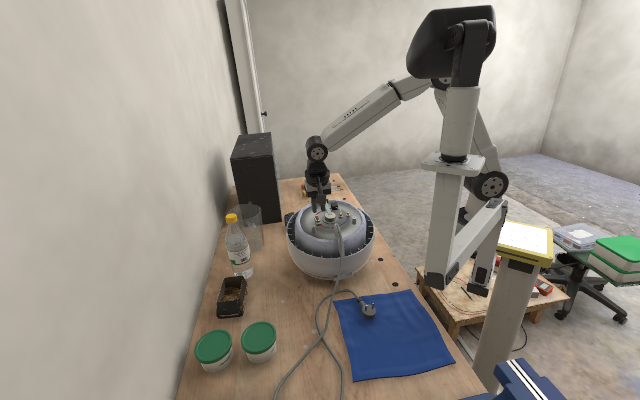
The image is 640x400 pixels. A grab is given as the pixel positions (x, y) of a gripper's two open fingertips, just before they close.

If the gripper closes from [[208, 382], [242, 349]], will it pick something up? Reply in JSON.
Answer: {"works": false, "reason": "slips"}

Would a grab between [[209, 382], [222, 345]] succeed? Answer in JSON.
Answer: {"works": false, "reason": "finger_hits_object"}

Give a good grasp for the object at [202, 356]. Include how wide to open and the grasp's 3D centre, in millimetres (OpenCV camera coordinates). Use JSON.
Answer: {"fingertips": [[195, 361], [236, 349]], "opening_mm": 90, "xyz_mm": [-235, 352, 641]}

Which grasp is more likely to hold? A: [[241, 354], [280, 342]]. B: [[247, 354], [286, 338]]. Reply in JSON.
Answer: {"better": "A", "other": "finger_hits_object"}

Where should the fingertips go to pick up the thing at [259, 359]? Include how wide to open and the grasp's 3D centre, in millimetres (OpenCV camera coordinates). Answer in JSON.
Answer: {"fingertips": [[241, 352], [279, 338]], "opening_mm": 90, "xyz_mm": [-138, 338, 656]}

